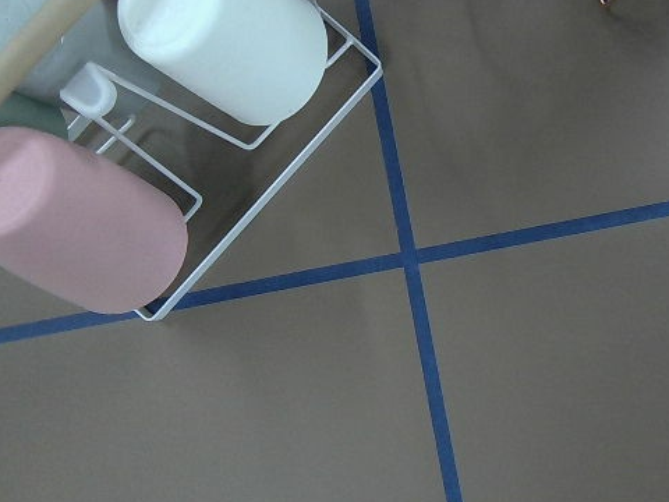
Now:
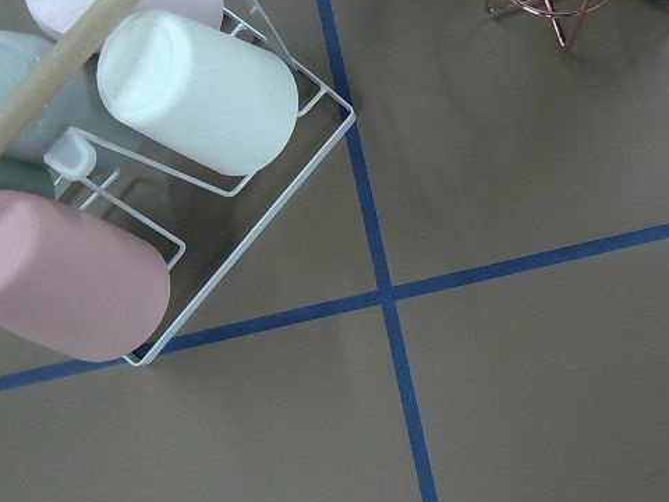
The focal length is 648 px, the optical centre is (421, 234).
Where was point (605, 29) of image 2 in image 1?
out of view
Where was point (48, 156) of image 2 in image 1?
[64, 92]
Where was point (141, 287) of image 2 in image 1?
[158, 238]
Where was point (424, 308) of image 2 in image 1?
[448, 273]
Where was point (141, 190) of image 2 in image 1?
[157, 140]
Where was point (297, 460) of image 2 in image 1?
[312, 424]
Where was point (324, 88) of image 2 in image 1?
[350, 39]
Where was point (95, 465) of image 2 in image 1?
[103, 421]
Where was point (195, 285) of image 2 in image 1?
[212, 239]
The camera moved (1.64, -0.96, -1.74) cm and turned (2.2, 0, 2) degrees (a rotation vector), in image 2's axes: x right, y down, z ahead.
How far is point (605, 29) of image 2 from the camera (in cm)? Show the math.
Match in image 1: out of view, so can't triangulate
Depth ≈ 45.9 cm
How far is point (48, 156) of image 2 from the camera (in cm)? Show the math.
Match in image 1: (64, 92)
Lens distortion: small
With the camera's turn undone = (64, 92) rotated by (-2.2, 0, -2) degrees = (62, 130)
Parallax in y = 130 - 156 = -26 px
Pixels from centre = 130 - 234 = -104 px
Depth = (focal length * move down - pixels from centre * move ahead) / parallax = (648 * (-0.96) - (-104) * (-1.74)) / (-26) = (-622.08 - 180.96) / (-26) = -803.04 / (-26) = 30.9 cm
